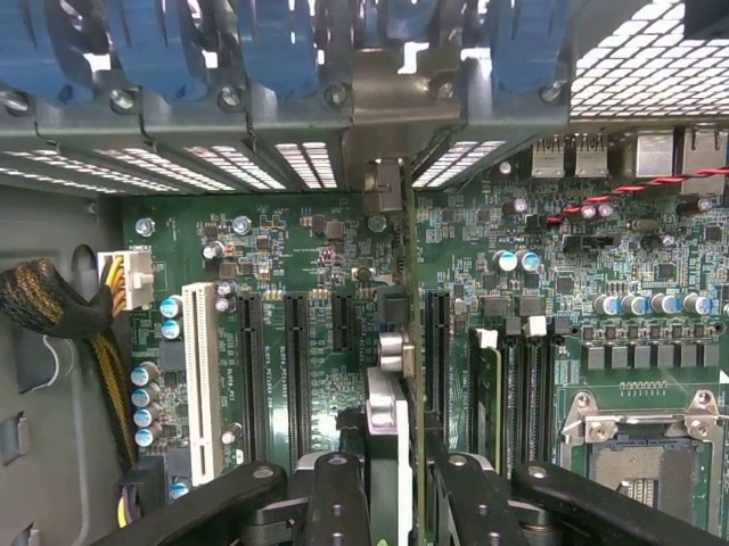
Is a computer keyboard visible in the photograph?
No, there is none.
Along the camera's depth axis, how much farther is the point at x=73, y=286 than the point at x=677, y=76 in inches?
roughly 2.1 inches
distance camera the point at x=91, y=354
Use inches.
roughly 7.1 inches
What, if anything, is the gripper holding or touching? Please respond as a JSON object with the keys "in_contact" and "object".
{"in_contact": true, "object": "upright circuit card seen edge-on"}
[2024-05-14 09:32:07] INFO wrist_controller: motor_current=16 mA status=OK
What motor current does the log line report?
16 mA
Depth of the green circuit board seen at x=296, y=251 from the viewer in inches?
roughly 7.7 inches
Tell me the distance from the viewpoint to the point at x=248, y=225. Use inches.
roughly 7.7 inches
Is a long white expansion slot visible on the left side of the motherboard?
Yes, it is.
